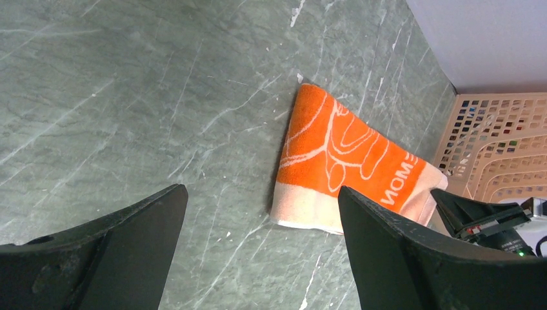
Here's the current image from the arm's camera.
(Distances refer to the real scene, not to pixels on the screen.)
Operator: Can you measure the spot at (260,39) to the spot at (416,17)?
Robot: about 39.8cm
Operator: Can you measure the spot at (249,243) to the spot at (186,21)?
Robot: about 26.5cm
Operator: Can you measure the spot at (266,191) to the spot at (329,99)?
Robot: about 14.6cm
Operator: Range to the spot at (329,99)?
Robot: about 36.4cm
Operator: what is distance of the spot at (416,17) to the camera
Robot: about 54.8cm
